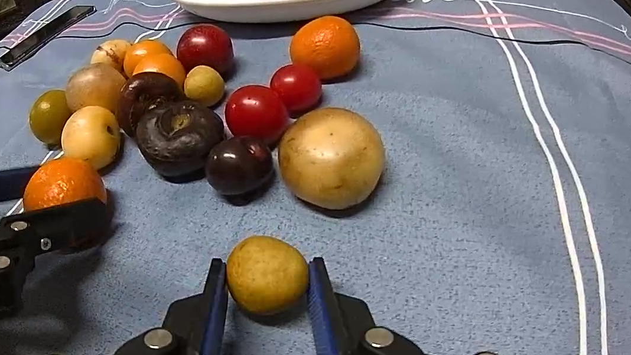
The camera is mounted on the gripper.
Prompt: To end up at the tangerine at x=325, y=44, should the small yellow fruit at x=204, y=86 be nudged left or right?
1. left
2. right
Response: 2

Prompt: Is the tangerine down or up from the small tan round fruit at x=266, y=273 as it appears in the image?
1. down
2. up
Response: 2

Prompt: Based on the photo, is the small tan round fruit at x=266, y=273 narrow enough to grip with fingers that open to 5 centimetres?
1. No
2. Yes
Response: 2

Prompt: To reach the red fruit at x=256, y=110 in this image, which way should the tangerine go vertically?
1. up
2. down
Response: 2

Prompt: The small tan round fruit at x=266, y=273 is fixed. To meet it, should the red fruit at x=256, y=110 go farther from the camera or closer to the camera? Select one of those two.
1. closer
2. farther
Response: 1

Prompt: The small yellow fruit at x=204, y=86 is where the small tan round fruit at x=266, y=273 needs to go. Does it have to move closer to the camera or farther from the camera?
1. closer
2. farther
Response: 2

Prompt: Does the tangerine have to move farther from or closer to the camera to get to the small tan round fruit at x=266, y=273?
1. farther
2. closer
Response: 2

